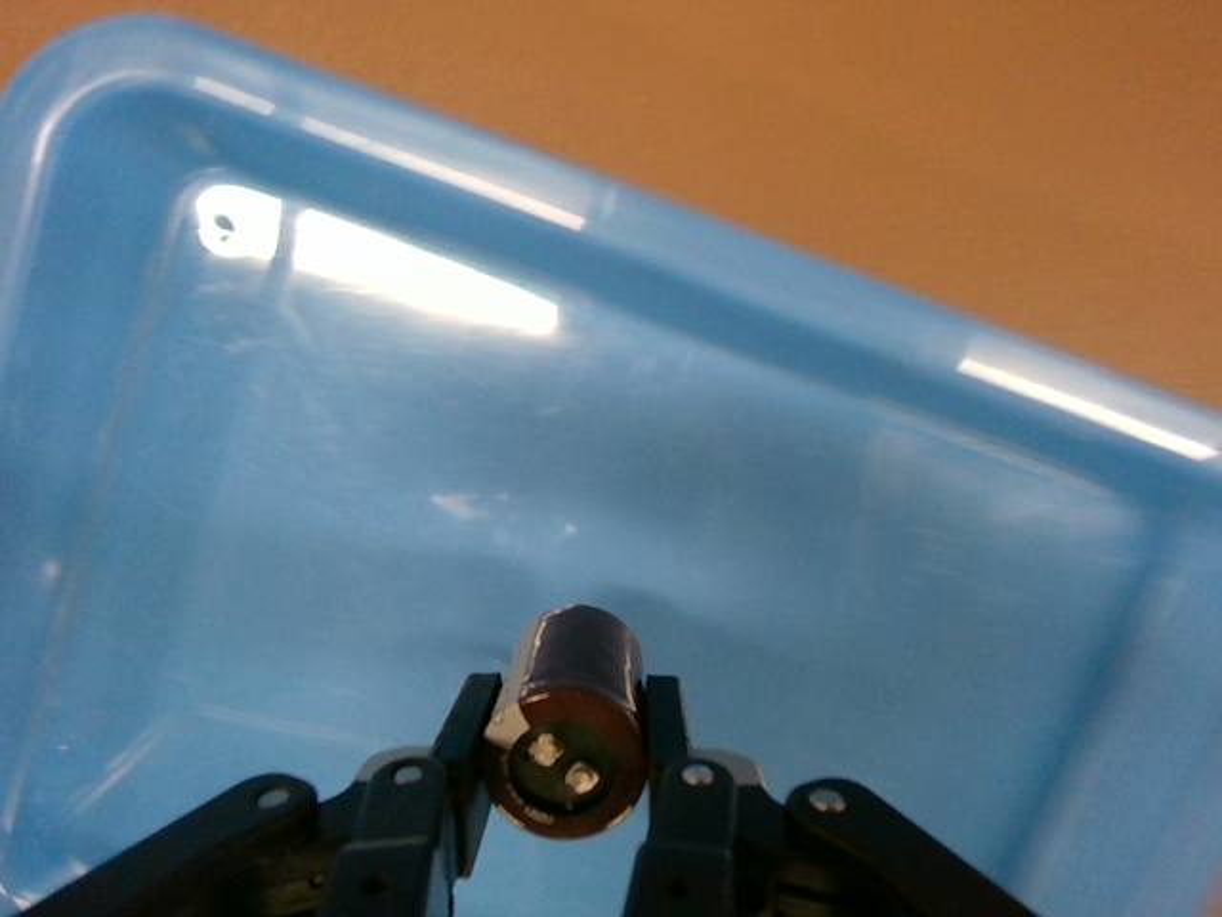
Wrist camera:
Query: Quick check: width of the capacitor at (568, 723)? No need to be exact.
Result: I'd put it at 3 cm.
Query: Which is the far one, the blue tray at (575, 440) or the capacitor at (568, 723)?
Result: The blue tray is the more distant one.
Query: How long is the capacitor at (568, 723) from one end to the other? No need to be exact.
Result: close to 5 cm
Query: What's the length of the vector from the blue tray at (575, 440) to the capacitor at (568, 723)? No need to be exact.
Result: I'd say 9 cm.
